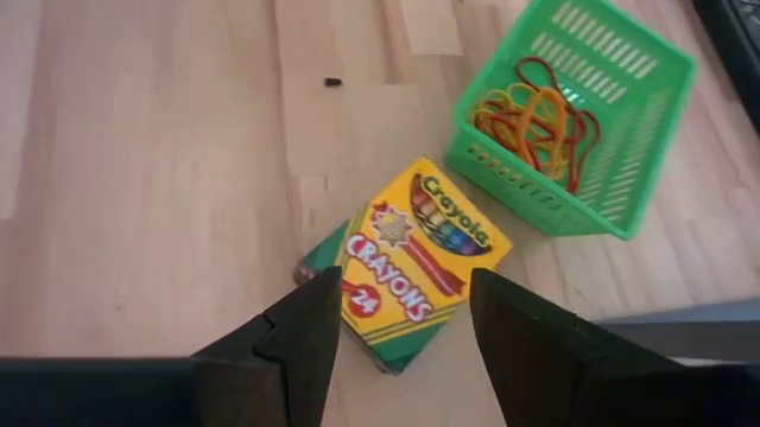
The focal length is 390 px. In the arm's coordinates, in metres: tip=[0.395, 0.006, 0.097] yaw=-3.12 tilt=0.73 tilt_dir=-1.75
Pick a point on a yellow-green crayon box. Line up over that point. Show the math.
Yellow-green crayon box: pixel (416, 262)
Spot straight below the gripper: (369, 312)
Offset right in the image ≈ 0.024 m
Offset up in the image ≈ 0.025 m
Image right, in the arm's axes = (cos(yaw), sin(yaw)) = (cos(-3.12), sin(-3.12)) = (-1.000, -0.022)
Image up, in the arm's axes = (-sin(yaw), cos(yaw)) = (0.022, -1.000)
Move = offset right × image right + offset up × image up = 0.024 × (-1.000, -0.022) + 0.025 × (0.022, -1.000) = (-0.023, -0.026) m
Goal = tip + move = (0.395, 0.006) + (-0.023, -0.026) = (0.372, -0.020) m
Length of the move = √((-0.023)² + (-0.026)²) = 0.035 m
Lined up to begin with (within 0.02 m)? 0.035 ≥ 0.02, so no
